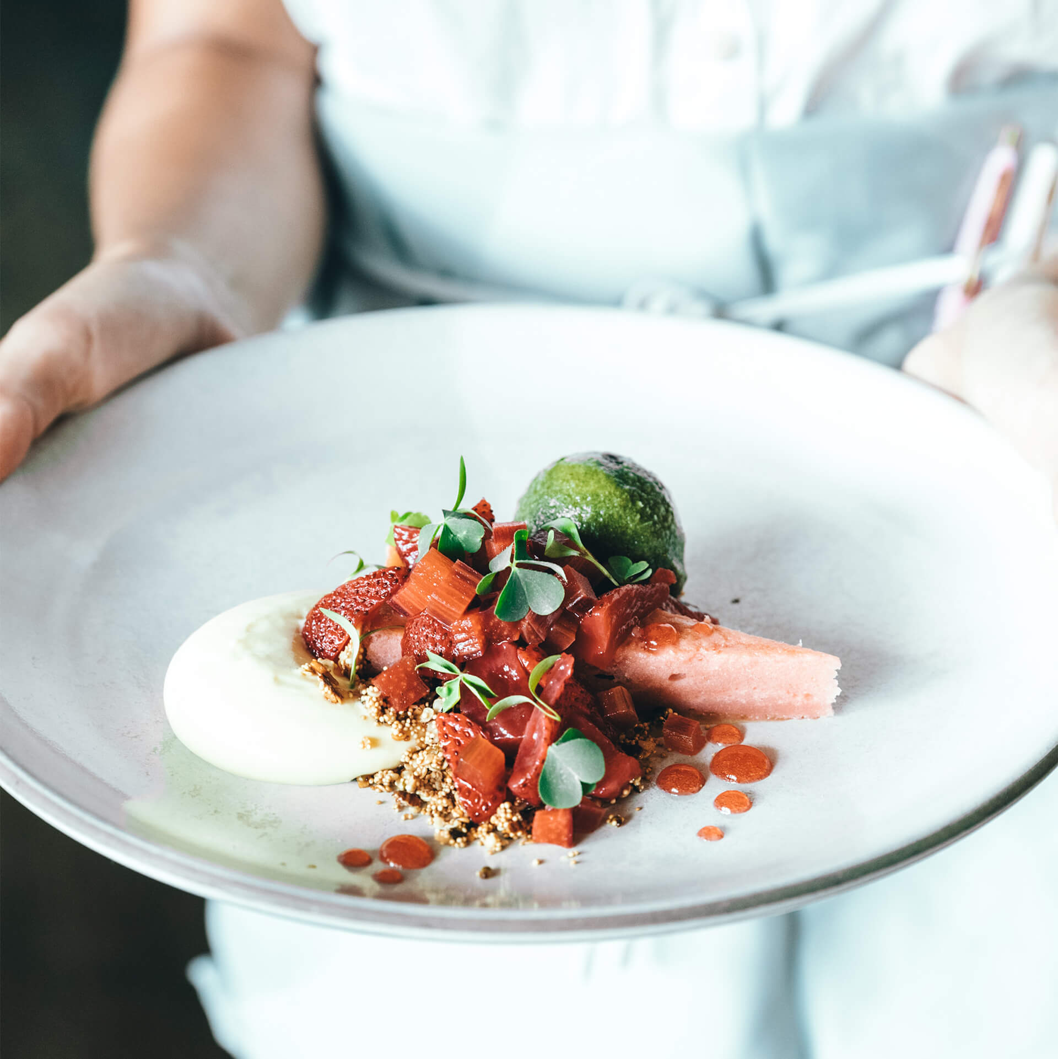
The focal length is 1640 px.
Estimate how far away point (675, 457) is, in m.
0.509
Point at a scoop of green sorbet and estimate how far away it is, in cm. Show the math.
Position in the image: (610, 509)
Opposite edges: (536, 476), (682, 543)
Apparent size = √((682 - 536)² + (543 - 476)²) = 161 px
Physical size ≈ 4.2 cm
Depth = focal length × physical size / apparent size = 1640 × 4.2 / 161 = 42.8 cm
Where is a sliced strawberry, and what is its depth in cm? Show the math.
Position in the image: (465, 786)
Opposite edges: (450, 714), (488, 817)
Apparent size = √((488 - 450)² + (817 - 714)²) = 110 px
Physical size ≈ 2.5 cm
Depth = focal length × physical size / apparent size = 1640 × 2.5 / 110 = 37.3 cm
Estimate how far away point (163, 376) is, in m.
0.501
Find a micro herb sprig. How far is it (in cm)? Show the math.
Position in the image: (454, 526)
Opposite edges: (444, 555), (466, 465)
Apparent size = √((466 - 444)² + (555 - 465)²) = 93 px
Physical size ≈ 2.3 cm
Depth = focal length × physical size / apparent size = 1640 × 2.3 / 93 = 40.6 cm
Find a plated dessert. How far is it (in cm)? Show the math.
Position in the image: (499, 665)
Opposite edges: (165, 697), (838, 660)
Apparent size = √((838 - 165)² + (697 - 660)²) = 674 px
Physical size ≈ 16.4 cm
Depth = focal length × physical size / apparent size = 1640 × 16.4 / 674 = 39.9 cm
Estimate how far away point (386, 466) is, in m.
0.502
